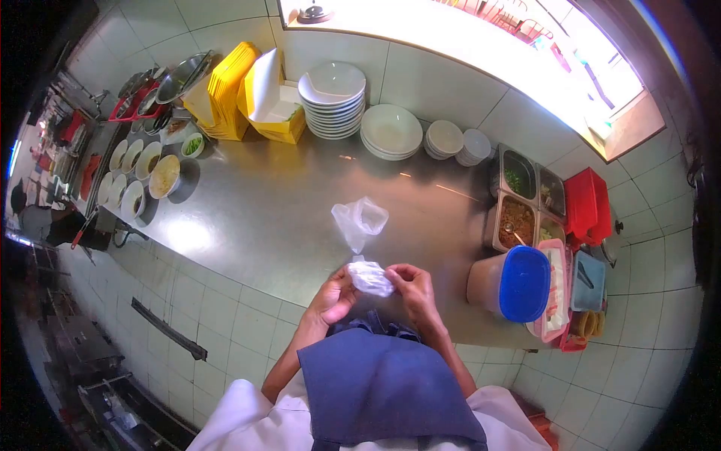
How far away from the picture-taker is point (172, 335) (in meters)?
1.215

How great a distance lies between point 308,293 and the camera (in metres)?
0.559

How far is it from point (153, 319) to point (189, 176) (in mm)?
1611

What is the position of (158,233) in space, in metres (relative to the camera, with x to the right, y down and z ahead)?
(-0.680, 0.010, 0.557)

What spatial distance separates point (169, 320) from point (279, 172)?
5.441ft

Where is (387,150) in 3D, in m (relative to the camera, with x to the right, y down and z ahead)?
(0.073, -0.213, 0.592)

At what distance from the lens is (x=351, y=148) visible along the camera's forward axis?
654 millimetres

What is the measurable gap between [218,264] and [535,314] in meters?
0.832

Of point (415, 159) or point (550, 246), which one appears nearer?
point (550, 246)

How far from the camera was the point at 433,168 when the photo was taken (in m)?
0.702

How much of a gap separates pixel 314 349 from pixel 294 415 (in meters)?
0.122

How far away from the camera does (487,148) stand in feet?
1.856

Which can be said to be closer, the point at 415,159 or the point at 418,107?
the point at 418,107

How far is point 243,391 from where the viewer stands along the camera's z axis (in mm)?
269

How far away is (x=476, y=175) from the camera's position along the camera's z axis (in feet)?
2.334

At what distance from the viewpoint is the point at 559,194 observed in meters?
0.588

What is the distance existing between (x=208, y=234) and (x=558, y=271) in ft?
3.341

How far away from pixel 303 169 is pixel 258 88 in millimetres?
264

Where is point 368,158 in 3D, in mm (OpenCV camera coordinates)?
(25, -211, 663)

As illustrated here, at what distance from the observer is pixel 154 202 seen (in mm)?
578
